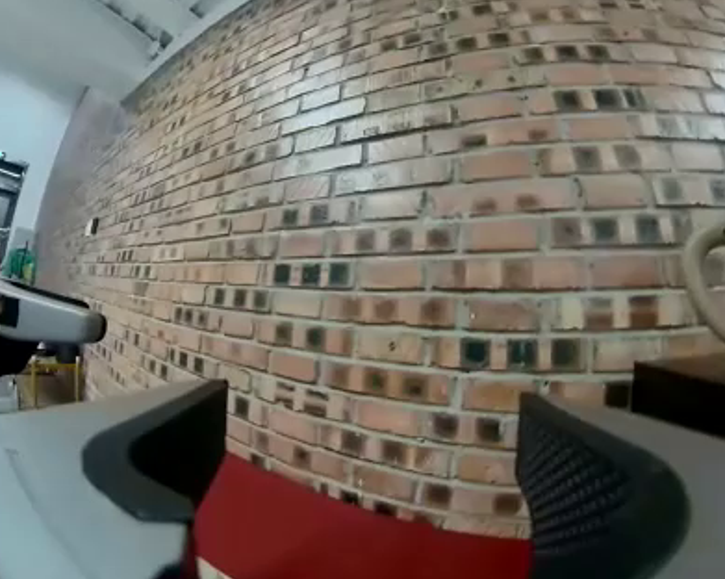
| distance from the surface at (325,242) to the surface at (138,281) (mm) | 886 |
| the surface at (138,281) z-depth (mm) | 940 |
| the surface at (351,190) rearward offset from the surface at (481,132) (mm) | 103 |
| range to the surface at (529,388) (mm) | 392 |
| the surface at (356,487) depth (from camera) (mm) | 491 |
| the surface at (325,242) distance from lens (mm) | 570 |
